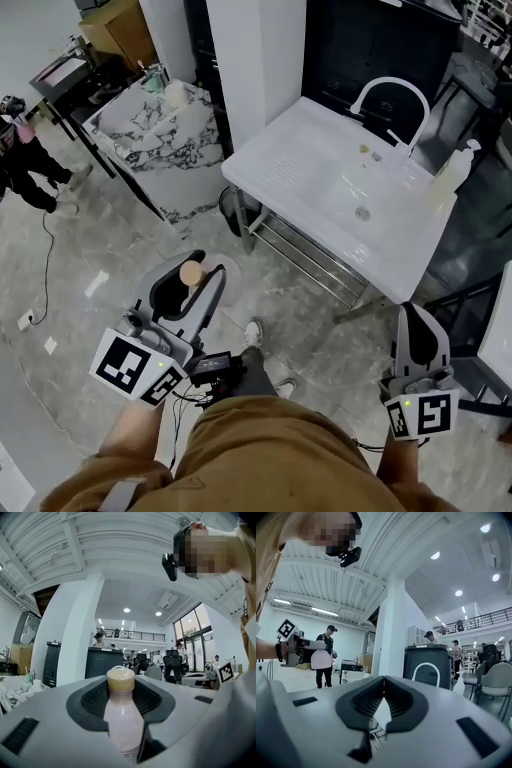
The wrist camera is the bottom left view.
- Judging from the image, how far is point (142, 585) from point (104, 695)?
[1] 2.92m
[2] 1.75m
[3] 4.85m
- [3] 4.85m
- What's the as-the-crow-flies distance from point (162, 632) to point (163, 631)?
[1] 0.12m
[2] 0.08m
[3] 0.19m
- [1] 0.12m
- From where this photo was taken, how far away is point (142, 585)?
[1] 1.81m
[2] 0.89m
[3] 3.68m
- [3] 3.68m
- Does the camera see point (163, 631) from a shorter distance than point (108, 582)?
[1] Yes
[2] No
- [2] No
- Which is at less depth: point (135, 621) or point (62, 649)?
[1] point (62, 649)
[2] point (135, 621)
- [1] point (62, 649)
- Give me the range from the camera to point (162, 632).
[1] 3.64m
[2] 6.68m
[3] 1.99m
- [2] 6.68m
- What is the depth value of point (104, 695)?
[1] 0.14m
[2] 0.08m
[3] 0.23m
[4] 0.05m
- [2] 0.08m
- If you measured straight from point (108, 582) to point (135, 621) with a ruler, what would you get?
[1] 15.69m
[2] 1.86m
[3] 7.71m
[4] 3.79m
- [4] 3.79m
